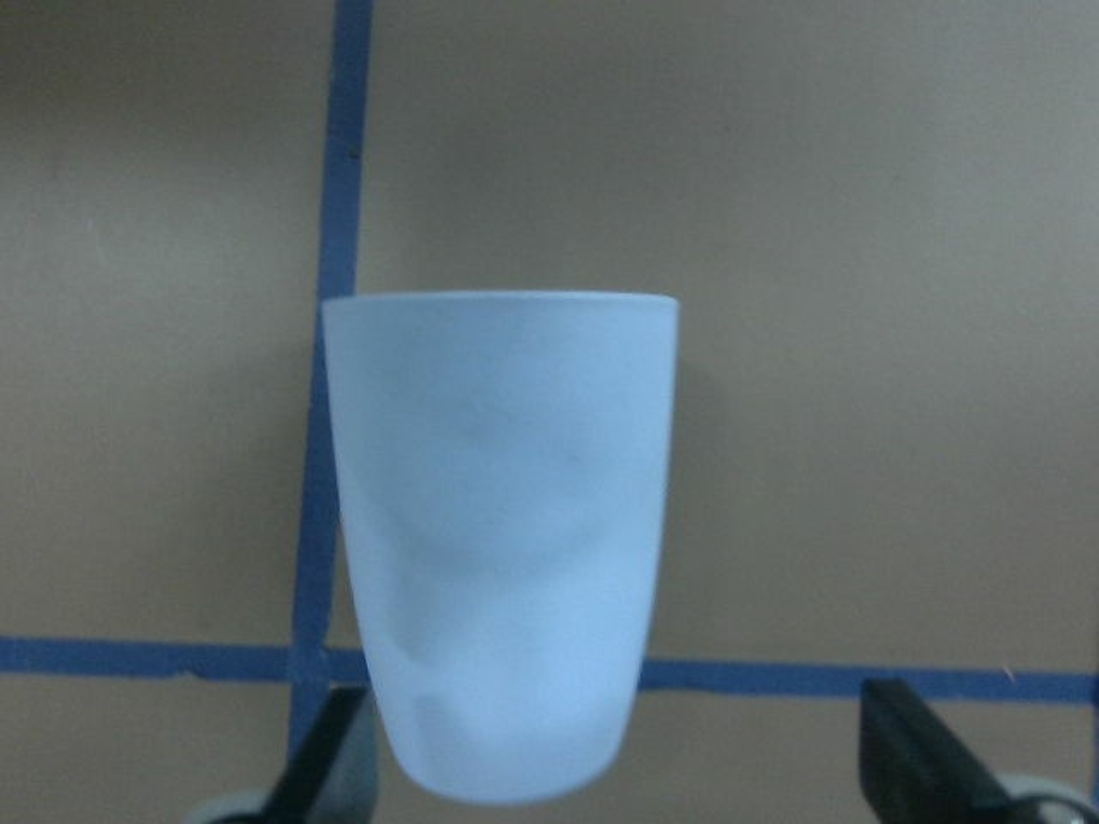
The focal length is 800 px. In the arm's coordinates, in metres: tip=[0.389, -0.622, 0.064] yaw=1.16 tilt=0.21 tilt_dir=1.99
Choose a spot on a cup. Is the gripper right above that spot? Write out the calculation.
Cup: at (502, 419)
Where the gripper would land: (608, 695)
Offset right in the picture ≈ -0.023 m
Offset up in the picture ≈ 0.057 m
Picture right, in the arm's axes = (cos(yaw), sin(yaw)) = (cos(1.16), sin(1.16)) = (0.399, 0.917)
Picture up, in the arm's axes = (-sin(yaw), cos(yaw)) = (-0.917, 0.399)
Move = offset right * picture right + offset up * picture up = -0.023 * (0.399, 0.917) + 0.057 * (-0.917, 0.399) = (-0.061, 0.002) m
Target = tip + move = (0.389, -0.622) + (-0.061, 0.002) = (0.328, -0.620) m
Distance to move = sqrt((-0.061)^2 + 0.002^2) = 0.061 m
Lined up (within 0.02 m)? 0.061 >= 0.02, so no
